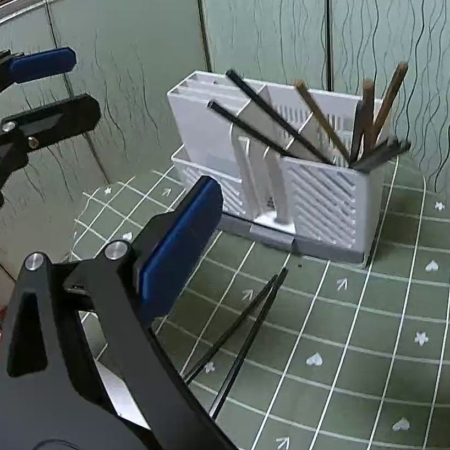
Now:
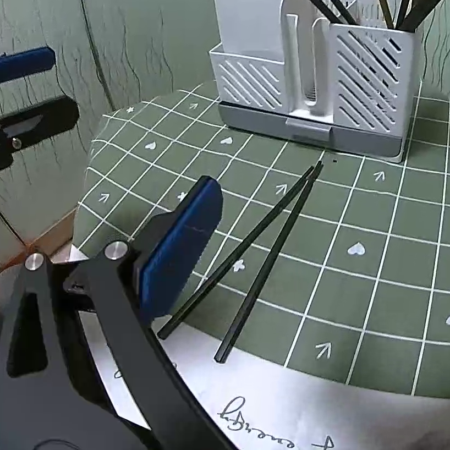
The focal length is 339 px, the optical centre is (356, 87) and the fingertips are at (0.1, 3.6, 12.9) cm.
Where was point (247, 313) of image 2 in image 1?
[218, 409]
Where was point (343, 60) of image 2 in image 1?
[298, 188]
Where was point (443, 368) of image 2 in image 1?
out of view
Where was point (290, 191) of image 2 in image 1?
[256, 298]
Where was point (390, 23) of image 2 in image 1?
[345, 155]
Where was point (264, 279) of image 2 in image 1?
[232, 380]
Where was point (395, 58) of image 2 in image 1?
[349, 192]
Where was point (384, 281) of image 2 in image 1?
[338, 391]
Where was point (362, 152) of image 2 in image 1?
[326, 257]
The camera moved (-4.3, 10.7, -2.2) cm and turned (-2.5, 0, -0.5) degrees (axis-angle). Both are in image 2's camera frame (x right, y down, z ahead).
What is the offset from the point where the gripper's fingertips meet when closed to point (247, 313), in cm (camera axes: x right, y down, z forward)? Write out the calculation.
Match in image 1: (218, 409)
Lens distortion: too large to triangulate
Depth ~ 22.0 cm
Right of the camera ~ -8.8 cm
Down from the camera ~ 18.4 cm
Offset = (right, down, depth) - fingertips = (-8.8, 18.4, 22.0) - (0.1, 3.6, 12.9) = (-8.9, 14.8, 9.1) cm
If I closed now, would that point be between the fingertips? no
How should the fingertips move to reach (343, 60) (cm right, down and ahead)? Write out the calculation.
Match in image 1: (298, 188)
Lens distortion: small
Without the rotation = (298, 188) rotated by (2.5, 0, 0.5) degrees = (298, 172)
Shift in y = 172 - 60 = 112 px
Pixels from centre = 172 - 87 = 85 px
Depth = (focal length * move down - pixels from centre * move ahead) / shift = (339 * 10.7 - 85 * (-2.2)) / 112 = (3627.3 - (-187)) / 112 = 3814.3 / 112 = 34.1 cm
Right of the camera = (x - centre x) * depth / focal length = (343 - 356) * 34.1 / 339 = -1.3 cm
Down from the camera = (y - centre y) * depth / focal length = (60 - 87) * 34.1 / 339 = -2.7 cm
Offset = (right, down, depth) - fingertips = (-1.3, -2.7, 34.1) - (0.1, 3.6, 12.9) = (-1.4, -6.3, 21.2) cm
If I closed now, would that point be between the fingertips? no
